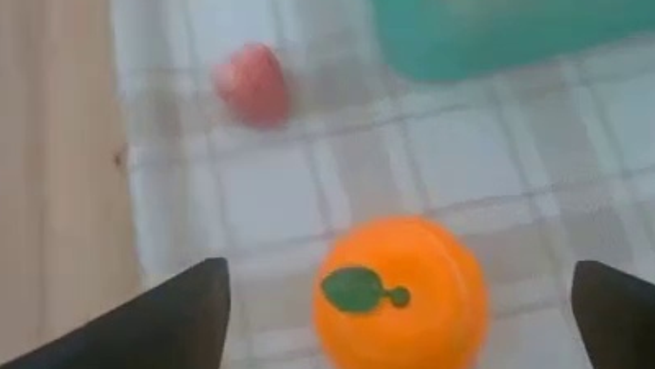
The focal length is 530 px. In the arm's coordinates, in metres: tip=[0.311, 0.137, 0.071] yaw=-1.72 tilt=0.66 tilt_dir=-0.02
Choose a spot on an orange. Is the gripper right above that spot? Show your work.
Orange: at (400, 305)
Spot straight below the gripper: (411, 306)
Gap right in the image: about -0.002 m
Gap up in the image: about 0.001 m
Image right, in the arm's axes = (cos(yaw), sin(yaw)) = (cos(-1.72), sin(-1.72)) = (-0.149, -0.989)
Image up, in the arm's axes = (-sin(yaw), cos(yaw)) = (0.989, -0.149)
Move = gap right * image right + gap up * image up = -0.002 * (-0.149, -0.989) + 0.001 * (0.989, -0.149) = (0.001, 0.002) m
Target = tip + move = (0.311, 0.137) + (0.001, 0.002) = (0.312, 0.139) m
Distance to move = sqrt(0.001^2 + 0.002^2) = 0.002 m
Lined up (within 0.02 m)? 0.002 < 0.02, so yes
